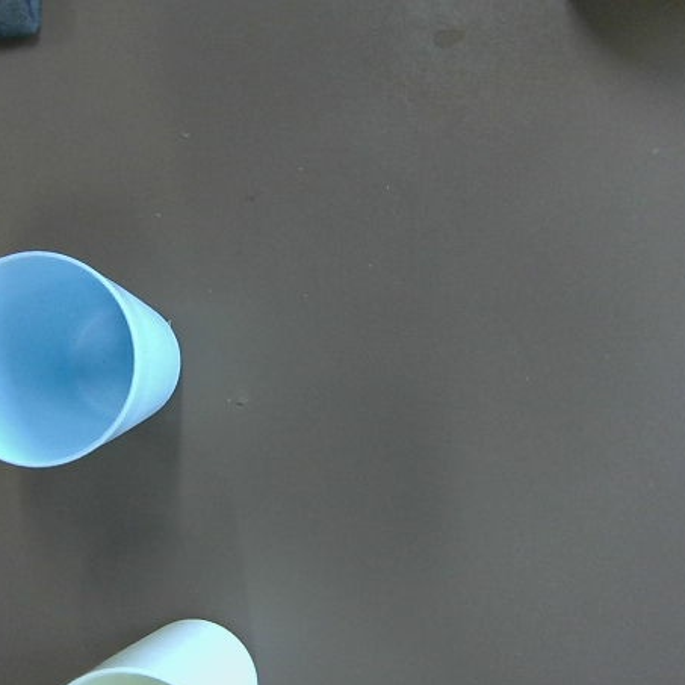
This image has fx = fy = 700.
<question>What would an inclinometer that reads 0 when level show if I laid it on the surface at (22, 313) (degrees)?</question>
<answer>roughly 85°</answer>
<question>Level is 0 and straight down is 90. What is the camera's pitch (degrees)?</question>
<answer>roughly 85°</answer>
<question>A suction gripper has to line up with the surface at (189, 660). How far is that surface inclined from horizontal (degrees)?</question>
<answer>roughly 83°</answer>
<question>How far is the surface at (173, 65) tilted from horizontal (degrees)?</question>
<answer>roughly 0°</answer>
